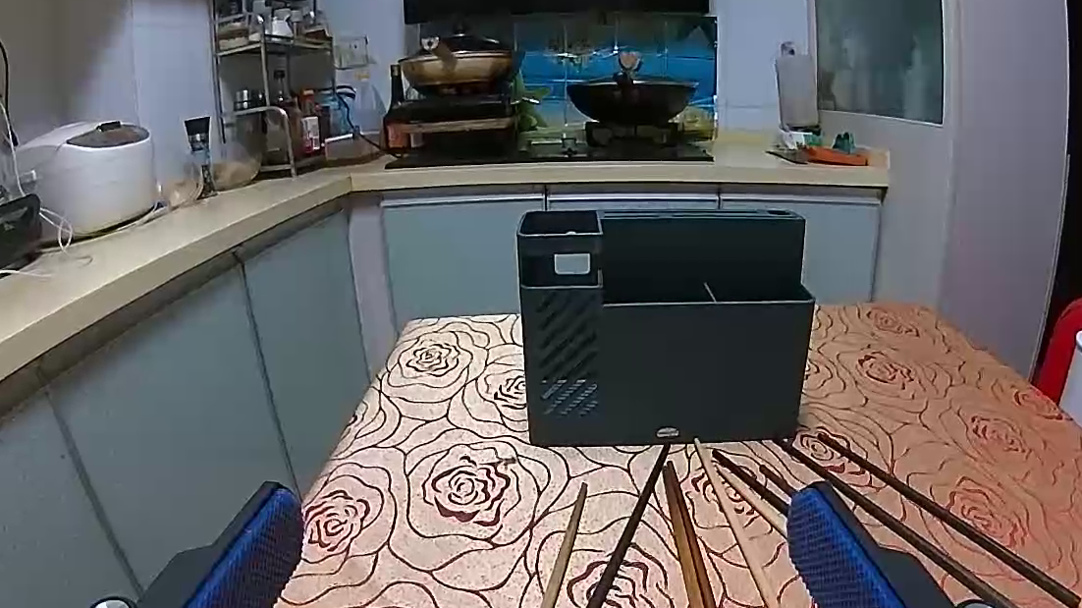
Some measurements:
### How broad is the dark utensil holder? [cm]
20.6 cm

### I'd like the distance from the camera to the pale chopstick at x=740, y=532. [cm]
34.0 cm

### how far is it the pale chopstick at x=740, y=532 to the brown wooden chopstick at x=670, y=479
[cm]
7.1 cm

